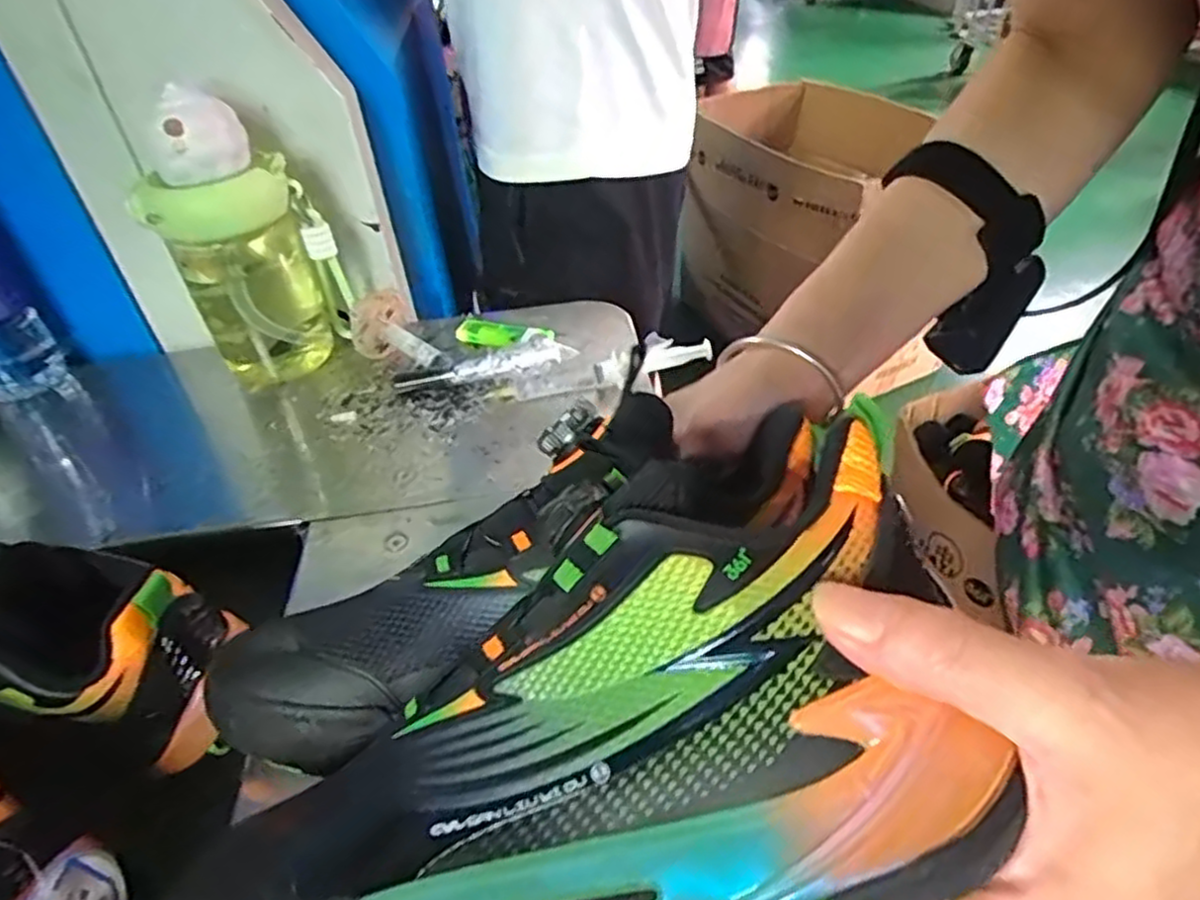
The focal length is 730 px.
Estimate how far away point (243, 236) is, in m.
0.51
